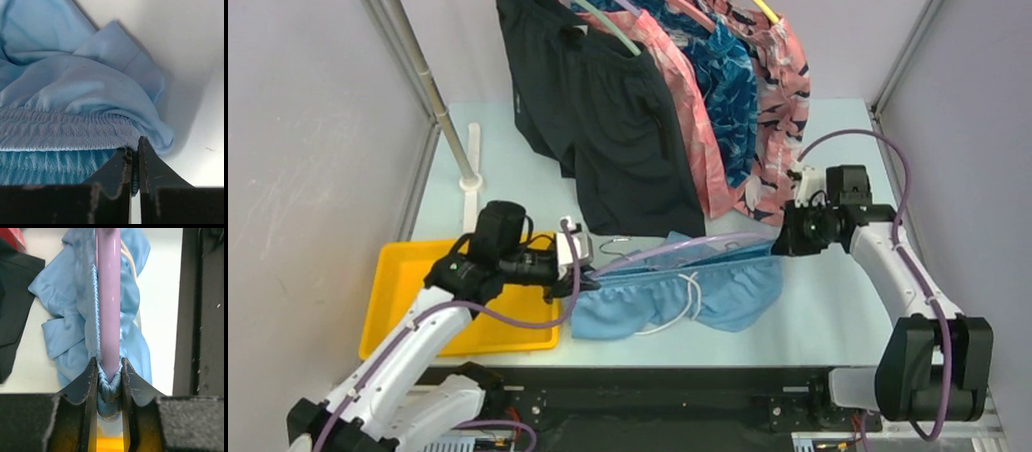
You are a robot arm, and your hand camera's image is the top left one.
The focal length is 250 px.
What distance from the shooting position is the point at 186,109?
0.227 meters

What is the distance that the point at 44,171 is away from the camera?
17.1 centimetres

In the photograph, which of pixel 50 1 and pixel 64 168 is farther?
pixel 50 1

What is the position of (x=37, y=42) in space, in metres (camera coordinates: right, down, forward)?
(-0.078, -0.073, 0.268)

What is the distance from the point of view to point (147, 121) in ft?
0.565

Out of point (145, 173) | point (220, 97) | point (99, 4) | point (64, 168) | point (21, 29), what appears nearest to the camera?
point (145, 173)

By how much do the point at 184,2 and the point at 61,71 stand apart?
0.399ft

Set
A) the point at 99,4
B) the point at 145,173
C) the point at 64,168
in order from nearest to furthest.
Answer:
the point at 145,173 < the point at 64,168 < the point at 99,4

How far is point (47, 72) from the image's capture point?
0.733ft

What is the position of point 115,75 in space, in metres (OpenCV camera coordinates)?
(0.003, -0.029, 0.192)

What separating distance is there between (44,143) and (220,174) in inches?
6.81

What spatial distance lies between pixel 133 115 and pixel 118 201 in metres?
0.124

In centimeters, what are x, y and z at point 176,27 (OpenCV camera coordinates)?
(5.7, -7.5, 21.0)

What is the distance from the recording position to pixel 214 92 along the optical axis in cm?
21.1

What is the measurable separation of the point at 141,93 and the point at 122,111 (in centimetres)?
2.7

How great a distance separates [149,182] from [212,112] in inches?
6.38

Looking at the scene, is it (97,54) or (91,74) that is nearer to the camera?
(91,74)

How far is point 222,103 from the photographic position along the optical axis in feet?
0.692

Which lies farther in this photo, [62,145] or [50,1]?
[50,1]

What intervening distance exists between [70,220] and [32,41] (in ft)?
0.874

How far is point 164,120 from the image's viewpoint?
0.239 m

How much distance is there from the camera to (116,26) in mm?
222

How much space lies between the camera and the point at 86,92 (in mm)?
178
